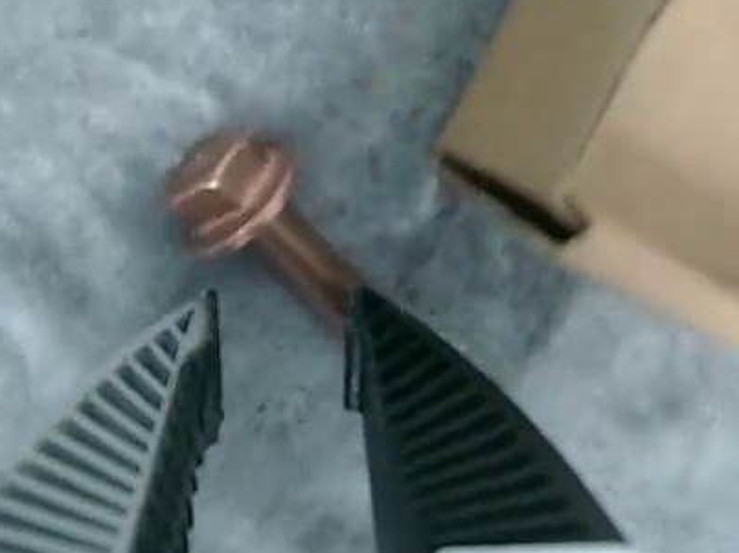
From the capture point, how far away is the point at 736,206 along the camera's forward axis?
0.505 ft

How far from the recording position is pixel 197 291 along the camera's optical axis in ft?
0.433

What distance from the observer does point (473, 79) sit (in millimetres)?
134

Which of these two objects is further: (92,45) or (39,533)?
(92,45)

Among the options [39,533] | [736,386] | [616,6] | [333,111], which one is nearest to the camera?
[39,533]

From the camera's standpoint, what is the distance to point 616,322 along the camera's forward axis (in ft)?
0.508

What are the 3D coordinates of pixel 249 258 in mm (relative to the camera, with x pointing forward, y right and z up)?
(133, -19, 3)

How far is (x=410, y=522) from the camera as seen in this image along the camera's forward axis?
0.087 metres

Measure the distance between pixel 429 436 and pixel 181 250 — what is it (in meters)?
0.053

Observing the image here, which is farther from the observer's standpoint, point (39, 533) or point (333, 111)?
point (333, 111)

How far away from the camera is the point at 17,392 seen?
5.05 inches

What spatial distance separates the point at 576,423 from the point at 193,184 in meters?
0.085

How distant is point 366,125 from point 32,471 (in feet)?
0.237

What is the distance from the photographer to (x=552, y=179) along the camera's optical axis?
102 millimetres

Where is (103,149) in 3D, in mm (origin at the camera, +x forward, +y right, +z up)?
(122, -40, 19)

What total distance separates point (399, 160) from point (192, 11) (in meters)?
0.040

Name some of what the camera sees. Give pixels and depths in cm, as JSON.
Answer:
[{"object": "loose bolt", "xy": [236, 195], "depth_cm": 12.0}]

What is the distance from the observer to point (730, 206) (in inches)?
6.05
